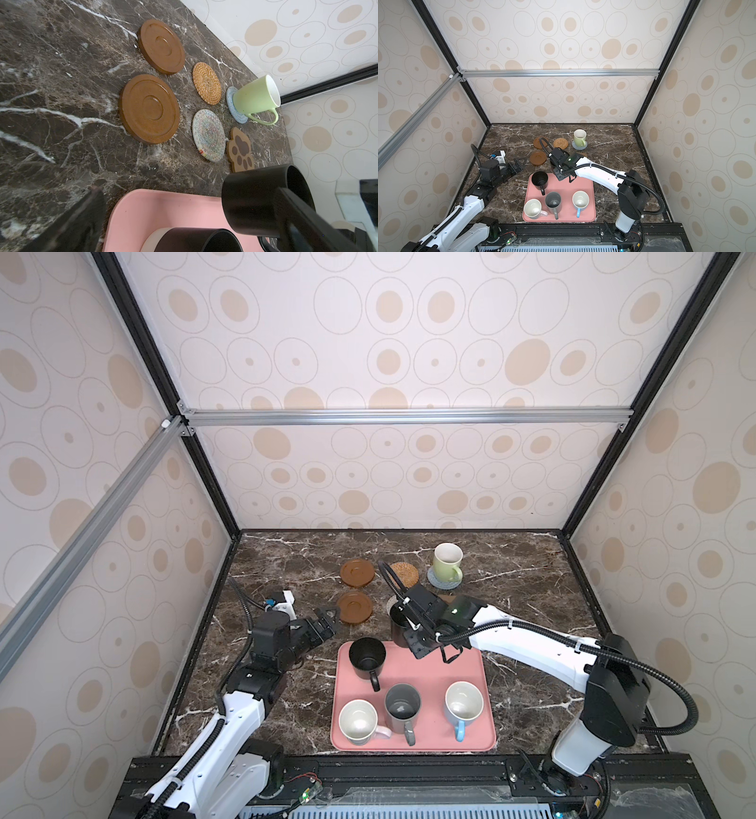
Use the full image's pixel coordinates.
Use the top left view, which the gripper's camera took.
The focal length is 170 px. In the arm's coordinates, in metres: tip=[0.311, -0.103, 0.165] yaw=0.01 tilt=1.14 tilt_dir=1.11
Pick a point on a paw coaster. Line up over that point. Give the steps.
Paw coaster: at (240, 151)
Going straight down, the gripper lands at: (89, 200)
Error right in the image ≈ 0.327 m
Error up in the image ≈ 0.097 m
Image right, in the arm's axes = (cos(yaw), sin(yaw)) = (cos(0.01), sin(0.01)) = (1.000, 0.010)
Image up, in the arm's axes = (-sin(yaw), cos(yaw)) = (-0.010, 1.000)
Move = error right · image right + error up · image up = 0.327 · (1.000, 0.010) + 0.097 · (-0.010, 1.000) = (0.326, 0.100) m
Goal = tip + move = (0.311, -0.103) + (0.326, 0.100) = (0.637, -0.003) m
Distance to move = √(0.326² + 0.100²) = 0.341 m
Lined up before moving (within 0.02 m)? 0.341 ≥ 0.02, so no
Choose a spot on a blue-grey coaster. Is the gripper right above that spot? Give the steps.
Blue-grey coaster: at (229, 96)
Going straight down, the gripper lands at: (89, 200)
Error right in the image ≈ 0.301 m
Error up in the image ≈ 0.234 m
Image right, in the arm's axes = (cos(yaw), sin(yaw)) = (cos(0.01), sin(0.01)) = (1.000, 0.010)
Image up, in the arm's axes = (-sin(yaw), cos(yaw)) = (-0.010, 1.000)
Move = error right · image right + error up · image up = 0.301 · (1.000, 0.010) + 0.234 · (-0.010, 1.000) = (0.299, 0.237) m
Goal = tip + move = (0.311, -0.103) + (0.299, 0.237) = (0.610, 0.134) m
Distance to move = √(0.299² + 0.237²) = 0.382 m
Lined up (within 0.02 m)? 0.382 ≥ 0.02, so no
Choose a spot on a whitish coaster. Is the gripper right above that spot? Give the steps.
Whitish coaster: at (208, 135)
Going straight down, the gripper lands at: (89, 200)
Error right in the image ≈ 0.204 m
Error up in the image ≈ 0.111 m
Image right, in the arm's axes = (cos(yaw), sin(yaw)) = (cos(0.01), sin(0.01)) = (1.000, 0.010)
Image up, in the arm's axes = (-sin(yaw), cos(yaw)) = (-0.010, 1.000)
Move = error right · image right + error up · image up = 0.204 · (1.000, 0.010) + 0.111 · (-0.010, 1.000) = (0.203, 0.113) m
Goal = tip + move = (0.311, -0.103) + (0.203, 0.113) = (0.514, 0.010) m
Distance to move = √(0.203² + 0.113²) = 0.232 m
Lined up (within 0.02 m)? 0.232 ≥ 0.02, so no
